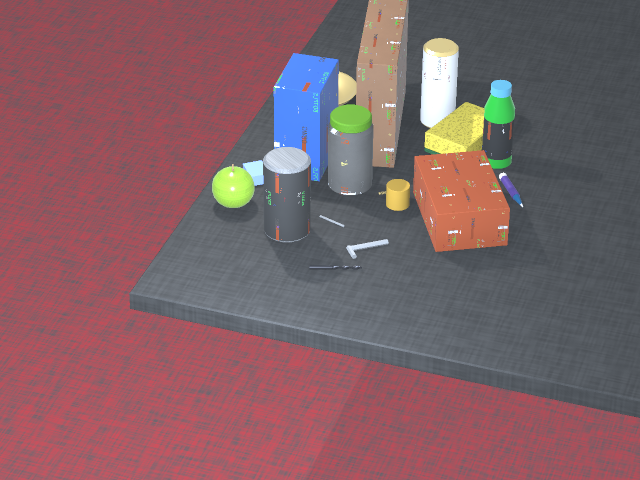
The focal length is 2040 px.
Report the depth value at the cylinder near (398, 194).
It's about 2.91 m away.

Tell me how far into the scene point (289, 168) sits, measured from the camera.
I'd say 2.79 m.

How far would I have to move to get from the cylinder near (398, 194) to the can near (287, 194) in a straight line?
Straight line: 0.19 m.

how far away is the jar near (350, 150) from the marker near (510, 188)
That's roughly 0.24 m.

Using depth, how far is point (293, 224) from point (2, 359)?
They're about 1.08 m apart.

